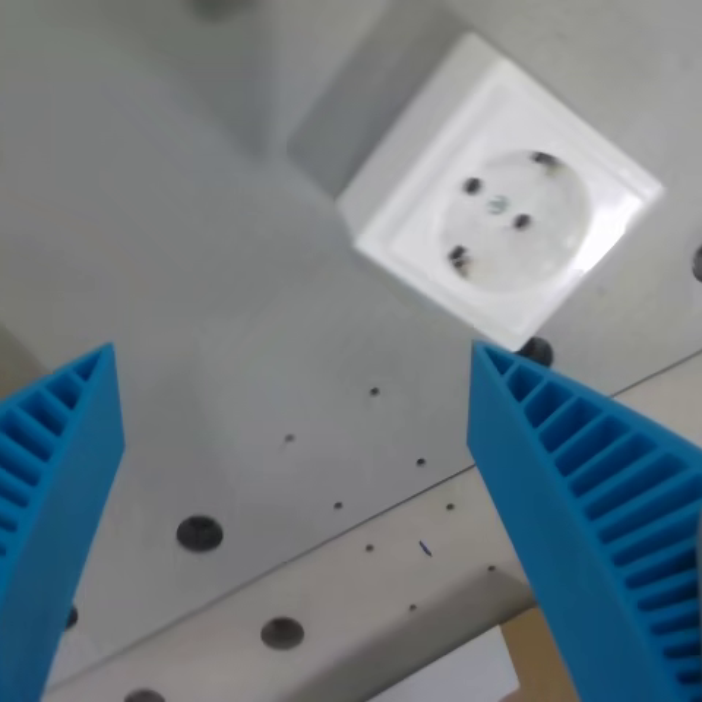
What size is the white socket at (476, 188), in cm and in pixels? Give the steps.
Physical size ≈ 7.4 cm
Edge pixels: (395, 122), (582, 276)
Apparent size = √((582 − 395)² + (276 − 122)²) = 242 px
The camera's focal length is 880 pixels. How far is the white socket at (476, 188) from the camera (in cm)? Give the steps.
Distance = focal length × physical size / apparent size = 880 × 7.4 / 242 = 26.9 cm
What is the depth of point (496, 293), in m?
0.25
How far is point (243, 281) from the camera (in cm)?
29.9
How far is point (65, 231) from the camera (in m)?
0.29
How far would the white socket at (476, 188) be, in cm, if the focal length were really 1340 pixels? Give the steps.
Distance = focal length × physical size / apparent size = 1340 × 7.4 / 242 = 41.0 cm
